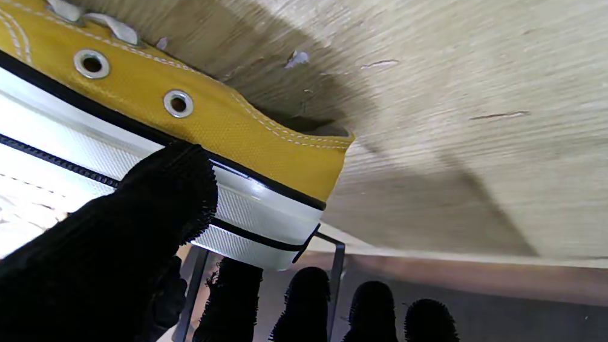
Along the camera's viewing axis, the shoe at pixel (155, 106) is five inches out.
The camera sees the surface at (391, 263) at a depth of seventeen inches.
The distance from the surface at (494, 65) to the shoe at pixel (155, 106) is four inches.
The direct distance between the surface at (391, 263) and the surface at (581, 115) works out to fourteen inches.
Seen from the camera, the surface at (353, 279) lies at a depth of eighteen inches.
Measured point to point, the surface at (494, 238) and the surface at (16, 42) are thirteen inches apart.
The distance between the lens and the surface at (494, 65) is four inches.
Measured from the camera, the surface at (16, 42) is four inches away.
